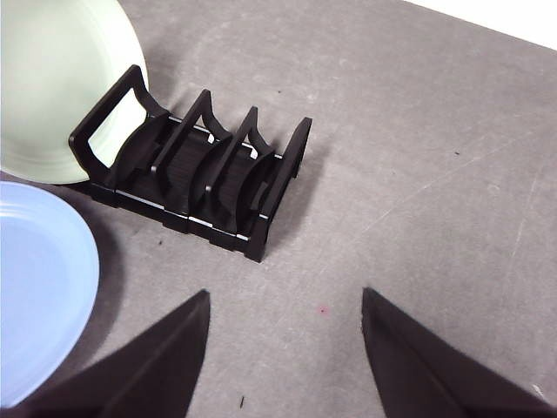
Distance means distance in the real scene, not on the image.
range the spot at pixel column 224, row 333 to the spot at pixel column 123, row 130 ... 21.7 cm
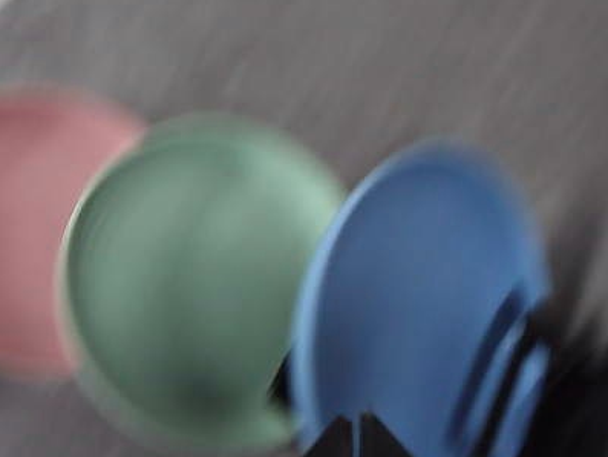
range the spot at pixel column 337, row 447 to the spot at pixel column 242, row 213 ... 34.9 cm
